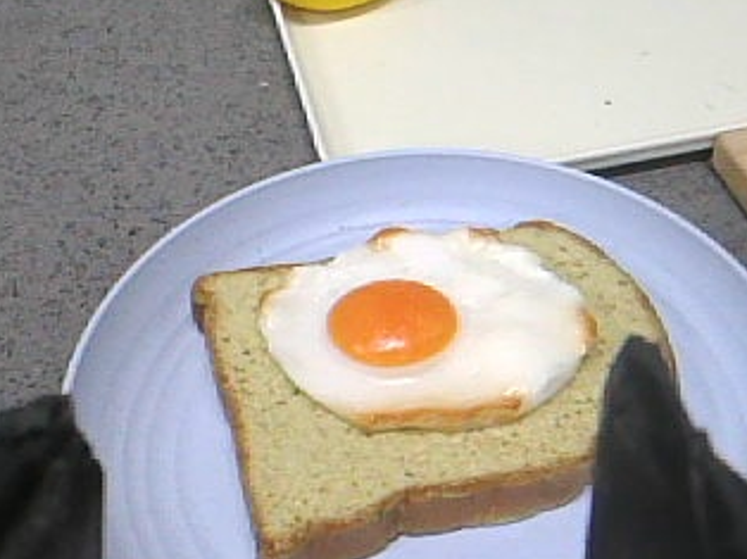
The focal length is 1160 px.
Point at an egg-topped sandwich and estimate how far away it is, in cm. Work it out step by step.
Location: (410, 381)
Endpoints: (237, 435), (661, 326)
Size in the image = sqrt((661 - 237)^2 + (435 - 326)^2) = 438 px
Real size: about 13.8 cm
Distance = focal length * real size / size in the image = 1160 * 13.8 / 438 = 36.5 cm
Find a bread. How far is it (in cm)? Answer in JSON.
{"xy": [331, 488], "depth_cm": 32.9}
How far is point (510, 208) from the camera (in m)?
0.427
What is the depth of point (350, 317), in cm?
36.2
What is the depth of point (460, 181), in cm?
43.2
